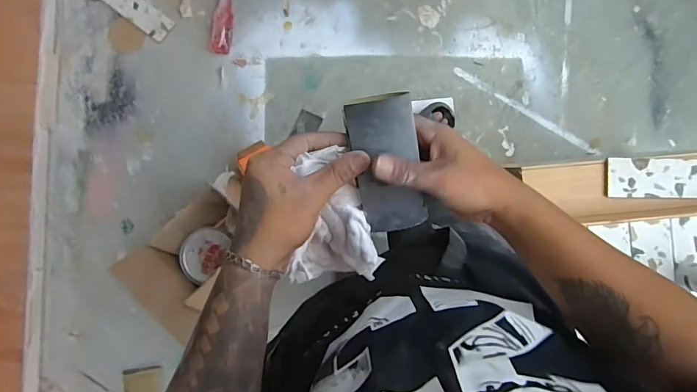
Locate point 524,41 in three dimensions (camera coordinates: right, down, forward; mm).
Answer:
(546, -478, 1263)

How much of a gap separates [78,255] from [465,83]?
4.039 feet

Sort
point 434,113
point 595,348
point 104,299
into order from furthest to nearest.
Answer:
point 104,299, point 434,113, point 595,348

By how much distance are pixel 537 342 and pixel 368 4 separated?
3.831 ft

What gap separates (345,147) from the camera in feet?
1.273

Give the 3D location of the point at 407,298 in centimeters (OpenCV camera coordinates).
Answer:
(5.5, 9.1, 39.7)

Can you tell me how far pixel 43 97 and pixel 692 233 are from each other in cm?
154.7

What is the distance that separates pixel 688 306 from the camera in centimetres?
34.0

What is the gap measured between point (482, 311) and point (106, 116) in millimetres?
1264

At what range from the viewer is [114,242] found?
1.351m

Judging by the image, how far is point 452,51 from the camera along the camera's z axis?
4.218ft

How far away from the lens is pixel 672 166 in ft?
2.490

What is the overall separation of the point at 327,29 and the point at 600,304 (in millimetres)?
1145

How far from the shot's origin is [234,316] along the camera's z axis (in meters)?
0.350

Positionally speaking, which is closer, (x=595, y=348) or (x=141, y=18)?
(x=595, y=348)

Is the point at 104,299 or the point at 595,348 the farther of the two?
the point at 104,299

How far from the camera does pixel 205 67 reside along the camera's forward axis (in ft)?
4.184

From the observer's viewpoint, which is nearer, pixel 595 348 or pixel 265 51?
pixel 595 348

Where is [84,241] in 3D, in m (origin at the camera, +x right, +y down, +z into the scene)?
(-0.747, 0.123, 1.324)

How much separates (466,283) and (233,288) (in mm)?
231

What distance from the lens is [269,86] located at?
129.9 centimetres

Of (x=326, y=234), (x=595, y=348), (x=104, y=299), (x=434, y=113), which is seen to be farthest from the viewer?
(x=104, y=299)

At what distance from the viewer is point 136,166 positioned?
1.305m
